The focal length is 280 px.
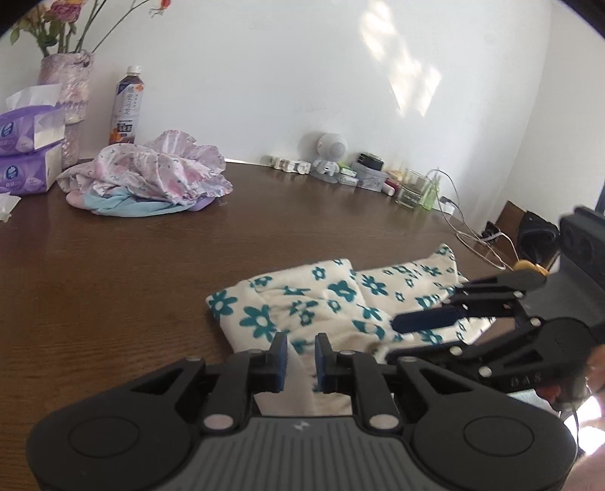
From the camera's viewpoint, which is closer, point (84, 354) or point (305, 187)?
point (84, 354)

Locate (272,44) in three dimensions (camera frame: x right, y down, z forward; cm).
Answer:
(-7.2, -54.3, 50.1)

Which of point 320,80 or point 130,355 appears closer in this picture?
point 130,355

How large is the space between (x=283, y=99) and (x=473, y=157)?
957mm

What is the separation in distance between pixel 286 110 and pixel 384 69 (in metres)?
0.345

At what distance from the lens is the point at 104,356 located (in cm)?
15.8

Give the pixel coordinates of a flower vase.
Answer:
[72, 94]

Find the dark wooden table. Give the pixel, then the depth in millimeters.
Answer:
(113,283), 215 millimeters

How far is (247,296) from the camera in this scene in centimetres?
21.4

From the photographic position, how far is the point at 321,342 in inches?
5.26

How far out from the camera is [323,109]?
67.0cm

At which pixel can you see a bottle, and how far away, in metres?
(126,105), 0.402 metres

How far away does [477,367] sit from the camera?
5.47 inches

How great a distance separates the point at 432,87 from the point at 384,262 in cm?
78.9

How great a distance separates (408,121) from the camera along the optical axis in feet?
2.632

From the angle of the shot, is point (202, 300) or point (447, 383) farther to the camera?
point (202, 300)

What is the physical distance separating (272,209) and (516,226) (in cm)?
130.0

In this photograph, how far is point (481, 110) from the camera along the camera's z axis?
35.07 inches

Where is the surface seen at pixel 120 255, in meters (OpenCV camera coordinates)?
(-0.189, -0.019, 0.249)

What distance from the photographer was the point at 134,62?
15.11 inches
